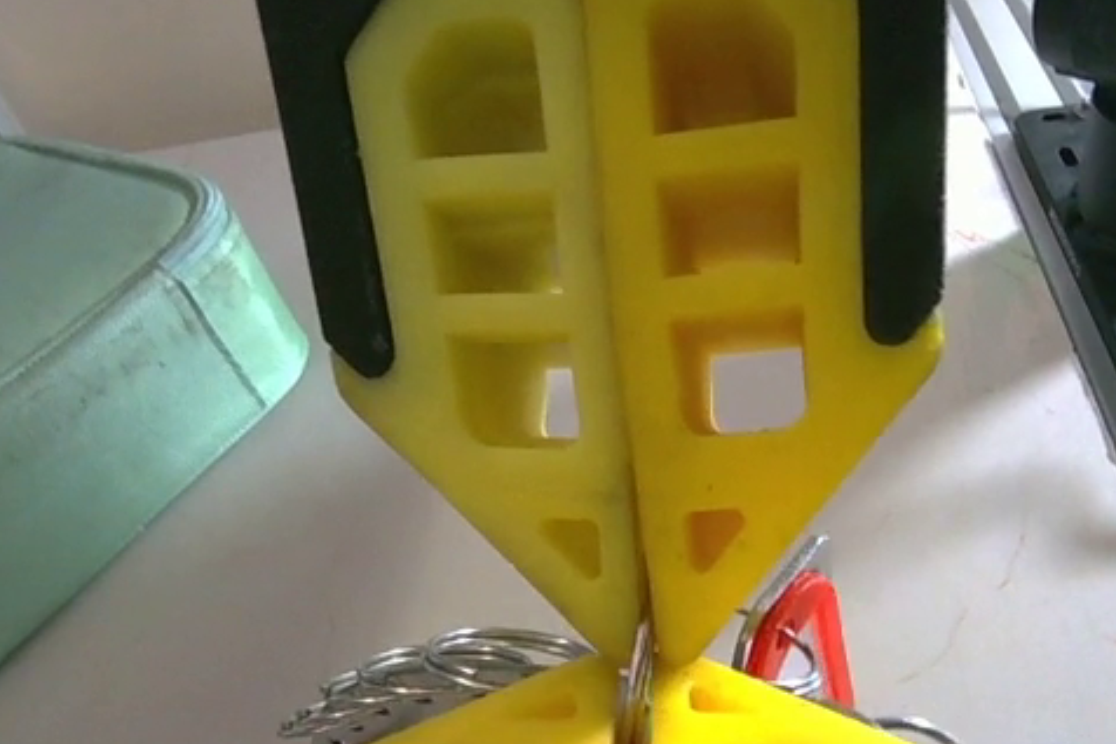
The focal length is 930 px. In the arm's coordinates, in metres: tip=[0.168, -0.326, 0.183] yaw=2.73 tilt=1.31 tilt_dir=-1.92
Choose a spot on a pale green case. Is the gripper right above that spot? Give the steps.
Pale green case: pixel (83, 332)
Spot straight below the gripper: (633, 703)
Offset right in the picture ≈ -0.221 m
Offset up in the picture ≈ 0.209 m
Picture right, in the arm's axes = (cos(yaw), sin(yaw)) = (cos(2.73), sin(2.73)) = (-0.916, 0.400)
Picture up, in the arm's axes = (-sin(yaw), cos(yaw)) = (-0.400, -0.916)
Move = offset right × picture right + offset up × picture up = -0.221 × (-0.916, 0.400) + 0.209 × (-0.400, -0.916) = (0.119, -0.280) m
Target = tip + move = (0.168, -0.326) + (0.119, -0.280) = (0.287, -0.606) m
Length of the move = √(0.119² + (-0.280)²) = 0.304 m
Lined up (within 0.02 m)? 0.304 ≥ 0.02, so no
